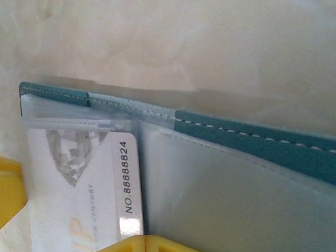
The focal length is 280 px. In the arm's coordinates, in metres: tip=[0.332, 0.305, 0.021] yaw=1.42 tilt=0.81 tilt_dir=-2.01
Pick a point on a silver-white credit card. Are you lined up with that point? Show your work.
Silver-white credit card: pixel (86, 185)
Going straight down, the gripper lands at: (163, 238)
Error right in the picture ≈ -0.026 m
Error up in the picture ≈ 0.017 m
Picture right, in the arm's axes = (cos(yaw), sin(yaw)) = (cos(1.42), sin(1.42)) = (0.150, 0.989)
Picture up, in the arm's axes = (-sin(yaw), cos(yaw)) = (-0.989, 0.150)
Move = error right · picture right + error up · picture up = -0.026 · (0.150, 0.989) + 0.017 · (-0.989, 0.150) = (-0.021, -0.023) m
Target = tip + move = (0.332, 0.305) + (-0.021, -0.023) = (0.311, 0.282) m
Length of the move = √((-0.021)² + (-0.023)²) = 0.031 m
Lined up (within 0.02 m)? 0.031 ≥ 0.02, so no
